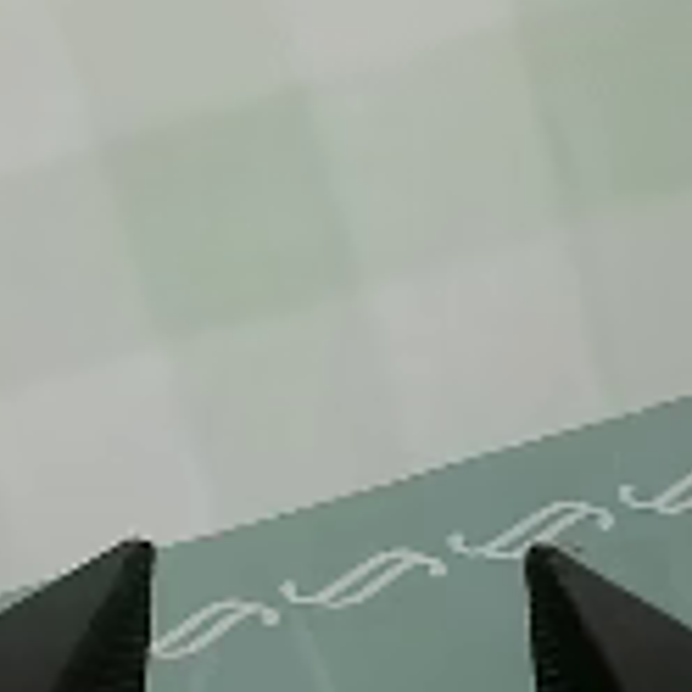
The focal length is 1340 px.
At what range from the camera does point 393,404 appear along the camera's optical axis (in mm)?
258

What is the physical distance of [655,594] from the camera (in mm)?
270

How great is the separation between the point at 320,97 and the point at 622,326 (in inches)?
2.82

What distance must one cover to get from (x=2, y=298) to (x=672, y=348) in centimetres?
12.7

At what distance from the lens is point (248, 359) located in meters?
0.254

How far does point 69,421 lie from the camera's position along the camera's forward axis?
0.839ft

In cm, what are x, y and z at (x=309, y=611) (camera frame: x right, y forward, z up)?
(-0.7, 26.7, -5.3)

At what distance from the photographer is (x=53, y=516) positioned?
260 millimetres

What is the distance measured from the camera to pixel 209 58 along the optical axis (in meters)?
0.241

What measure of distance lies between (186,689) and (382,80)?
0.415ft

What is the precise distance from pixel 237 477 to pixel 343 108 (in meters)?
0.073

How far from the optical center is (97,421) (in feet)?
0.840

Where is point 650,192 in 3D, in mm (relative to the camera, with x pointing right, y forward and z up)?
(57, 250, 29)

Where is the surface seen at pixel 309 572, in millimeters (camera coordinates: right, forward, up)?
(-7, 265, -45)

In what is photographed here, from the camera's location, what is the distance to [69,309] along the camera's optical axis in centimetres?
25.1

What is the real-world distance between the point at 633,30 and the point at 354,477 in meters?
0.098

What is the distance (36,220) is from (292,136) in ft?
0.162

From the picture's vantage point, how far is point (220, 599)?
10.46 inches
